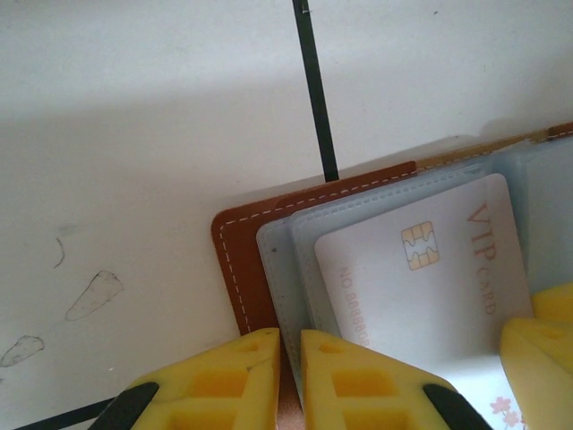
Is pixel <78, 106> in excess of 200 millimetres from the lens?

No

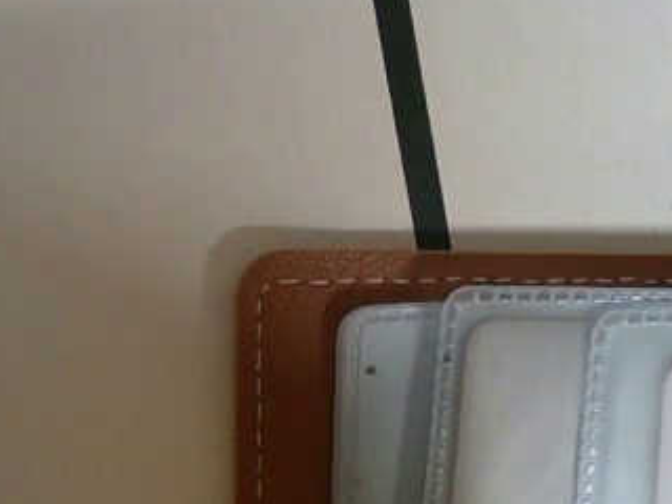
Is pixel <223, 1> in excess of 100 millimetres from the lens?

No

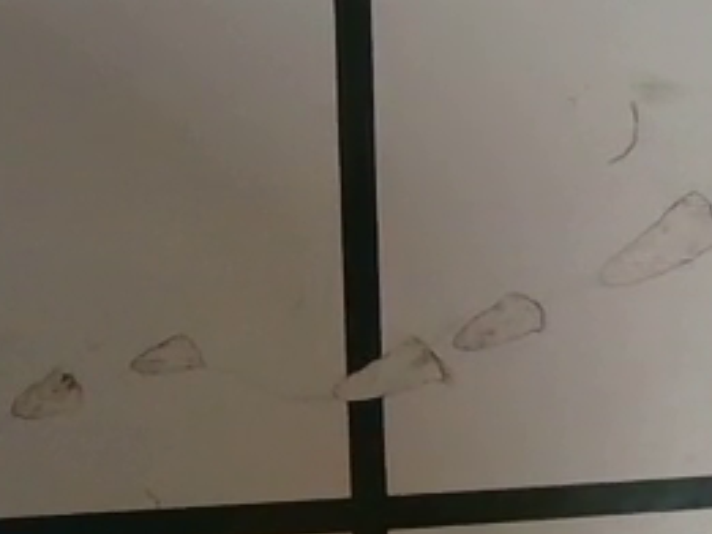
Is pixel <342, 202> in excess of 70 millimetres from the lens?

Yes

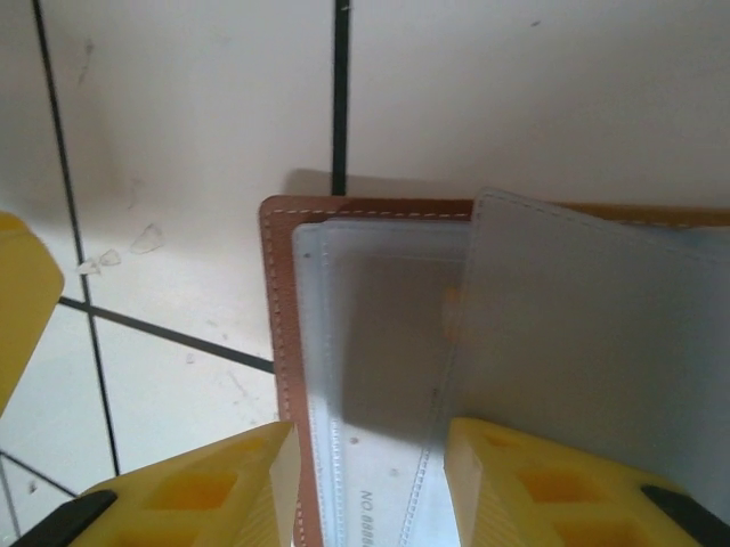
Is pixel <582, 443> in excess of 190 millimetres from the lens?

No

